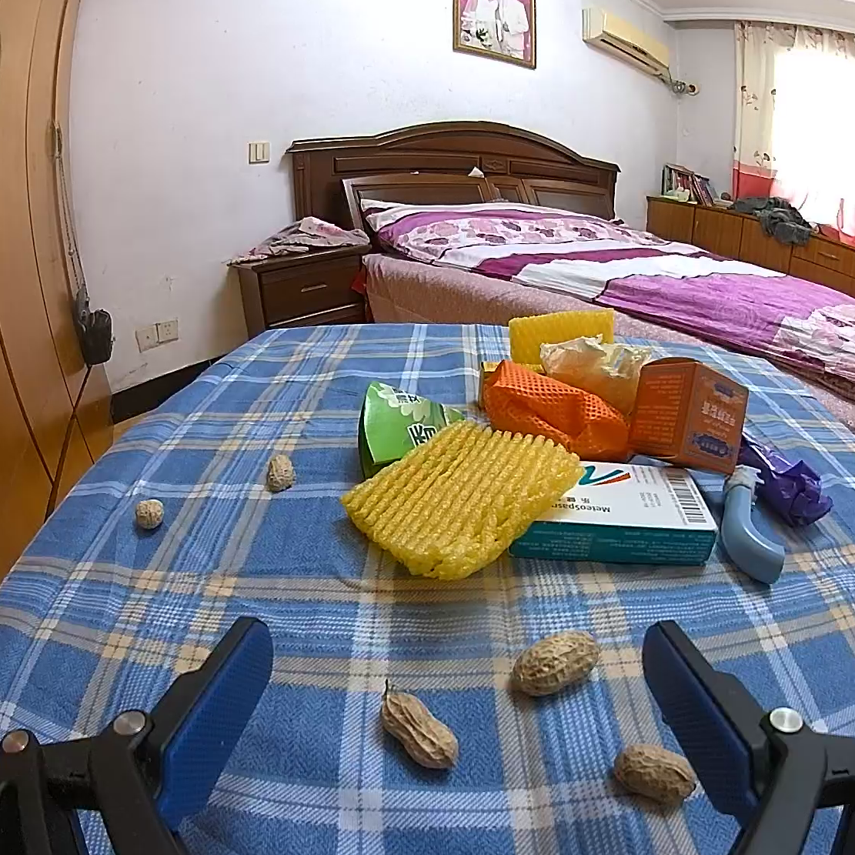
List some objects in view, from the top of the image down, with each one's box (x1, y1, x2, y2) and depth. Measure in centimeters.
1. wooden nightstand: [237, 245, 369, 338], 154.4 cm
2. yellow foam net: [508, 309, 614, 366], 30.5 cm
3. orange cardboard box: [630, 358, 748, 474], 20.2 cm
4. orange plastic wrapper: [483, 360, 631, 461], 22.5 cm
5. green snack wrapper: [358, 382, 465, 478], 23.9 cm
6. yellow foam net: [342, 421, 581, 579], 17.9 cm
7. purple crumpled wrapper: [739, 435, 833, 526], 19.9 cm
8. peanut: [266, 453, 296, 493], 23.3 cm
9. blue plastic handle: [721, 466, 785, 584], 17.0 cm
10. peanut: [135, 499, 164, 530], 20.0 cm
11. peanut: [512, 631, 600, 696], 13.6 cm
12. peanut: [380, 683, 459, 769], 11.9 cm
13. peanut: [613, 745, 696, 807], 10.6 cm

